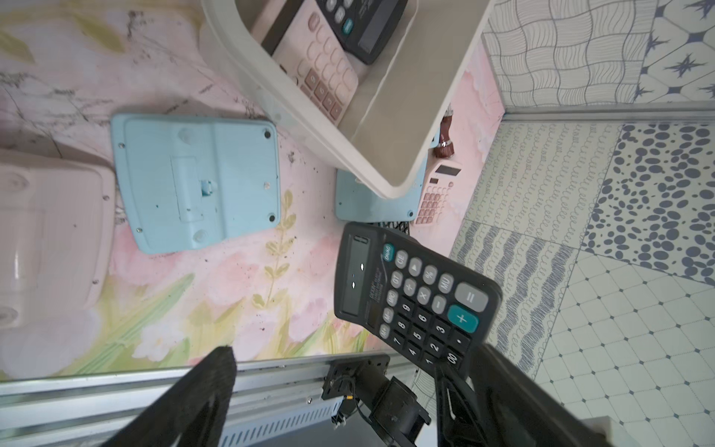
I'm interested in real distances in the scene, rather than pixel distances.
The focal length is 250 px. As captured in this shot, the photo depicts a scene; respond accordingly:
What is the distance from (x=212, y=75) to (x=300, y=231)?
199 millimetres

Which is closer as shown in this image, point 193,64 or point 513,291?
point 193,64

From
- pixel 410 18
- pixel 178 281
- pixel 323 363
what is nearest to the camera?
pixel 178 281

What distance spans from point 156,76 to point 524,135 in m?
0.90

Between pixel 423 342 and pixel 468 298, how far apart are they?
0.07 meters

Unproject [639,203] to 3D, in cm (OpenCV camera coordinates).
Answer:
(65.0, -2.9, 56.7)

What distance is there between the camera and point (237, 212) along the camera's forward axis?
27.3 centimetres

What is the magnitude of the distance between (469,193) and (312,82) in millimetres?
584

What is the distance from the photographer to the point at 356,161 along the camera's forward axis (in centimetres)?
20.7

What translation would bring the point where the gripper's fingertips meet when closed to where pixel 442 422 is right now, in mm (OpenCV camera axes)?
(83, 128, 137)

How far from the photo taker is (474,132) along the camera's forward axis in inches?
25.72

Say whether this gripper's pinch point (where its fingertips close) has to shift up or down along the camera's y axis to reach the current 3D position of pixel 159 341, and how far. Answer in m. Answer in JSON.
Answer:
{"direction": "down", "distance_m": 0.075}

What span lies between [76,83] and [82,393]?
26.2cm

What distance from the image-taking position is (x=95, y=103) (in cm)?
20.1

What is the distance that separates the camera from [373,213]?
382mm

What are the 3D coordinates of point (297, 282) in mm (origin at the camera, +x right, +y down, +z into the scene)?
(-84, 91, 379)

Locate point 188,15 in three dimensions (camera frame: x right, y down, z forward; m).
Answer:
(-0.148, -0.171, 0.226)

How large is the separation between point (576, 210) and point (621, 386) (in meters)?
0.36

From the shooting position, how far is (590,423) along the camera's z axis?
0.19m

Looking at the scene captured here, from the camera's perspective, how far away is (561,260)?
0.63m

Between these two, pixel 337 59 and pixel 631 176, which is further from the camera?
pixel 631 176

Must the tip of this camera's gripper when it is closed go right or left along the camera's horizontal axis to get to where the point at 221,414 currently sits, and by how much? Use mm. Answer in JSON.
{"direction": "left", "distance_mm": 46}

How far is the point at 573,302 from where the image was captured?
59.0cm

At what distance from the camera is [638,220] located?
0.56 metres

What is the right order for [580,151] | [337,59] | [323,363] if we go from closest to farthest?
[337,59]
[323,363]
[580,151]

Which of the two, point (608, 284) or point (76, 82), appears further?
point (608, 284)

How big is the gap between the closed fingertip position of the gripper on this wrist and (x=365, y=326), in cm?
19.1
